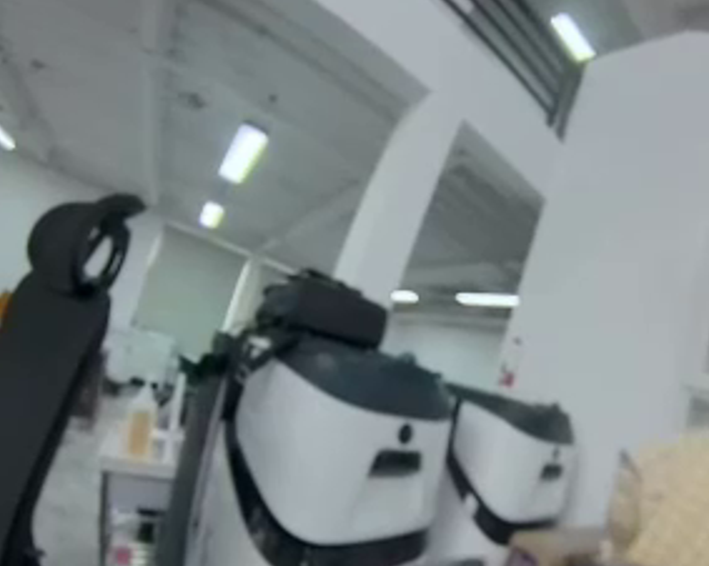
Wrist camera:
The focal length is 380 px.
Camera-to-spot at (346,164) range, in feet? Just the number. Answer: 11.0
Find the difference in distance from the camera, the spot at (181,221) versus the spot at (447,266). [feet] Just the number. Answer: 4.2
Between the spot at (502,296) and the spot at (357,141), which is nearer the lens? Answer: spot at (357,141)
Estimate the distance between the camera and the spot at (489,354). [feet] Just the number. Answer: 14.9
